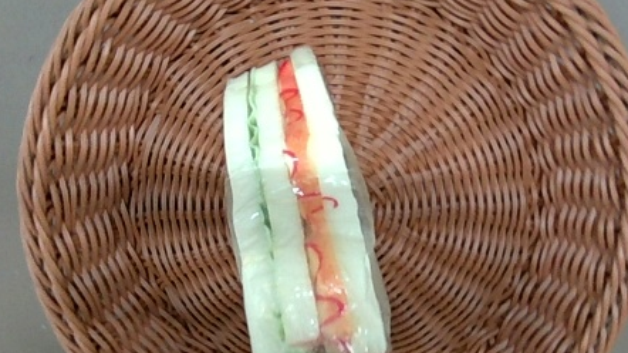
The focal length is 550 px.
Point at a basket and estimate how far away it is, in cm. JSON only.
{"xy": [483, 81], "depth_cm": 28.0}
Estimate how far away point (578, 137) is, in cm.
26.2
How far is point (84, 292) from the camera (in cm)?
27.3
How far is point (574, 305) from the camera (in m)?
0.271
